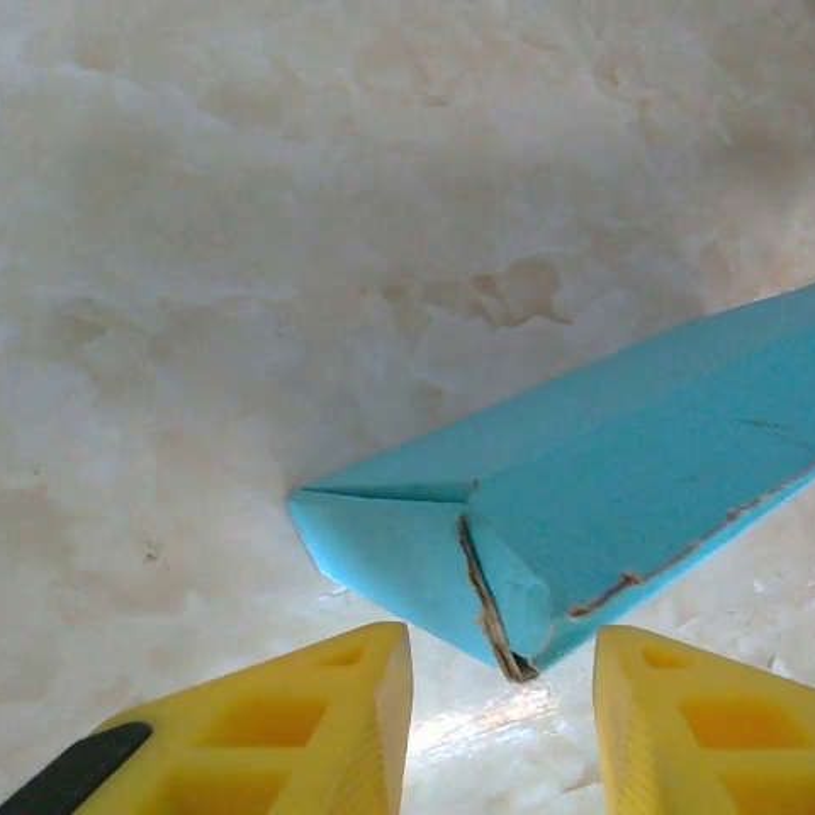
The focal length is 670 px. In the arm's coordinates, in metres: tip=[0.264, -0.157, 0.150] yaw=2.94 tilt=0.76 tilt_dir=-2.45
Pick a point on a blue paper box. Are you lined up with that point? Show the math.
Blue paper box: at (522, 525)
Going straight down, the gripper lands at: (503, 656)
Error right in the image ≈ 0.002 m
Error up in the image ≈ 0.018 m
Image right, in the arm's axes = (cos(yaw), sin(yaw)) = (cos(2.94), sin(2.94)) = (-0.980, 0.200)
Image up, in the arm's axes = (-sin(yaw), cos(yaw)) = (-0.200, -0.980)
Move = error right · image right + error up · image up = 0.002 · (-0.980, 0.200) + 0.018 · (-0.200, -0.980) = (-0.006, -0.017) m
Target = tip + move = (0.264, -0.157) + (-0.006, -0.017) = (0.258, -0.174) m
Distance to move = √((-0.006)² + (-0.017)²) = 0.018 m
Lined up (within 0.02 m)? 0.018 < 0.02, so yes
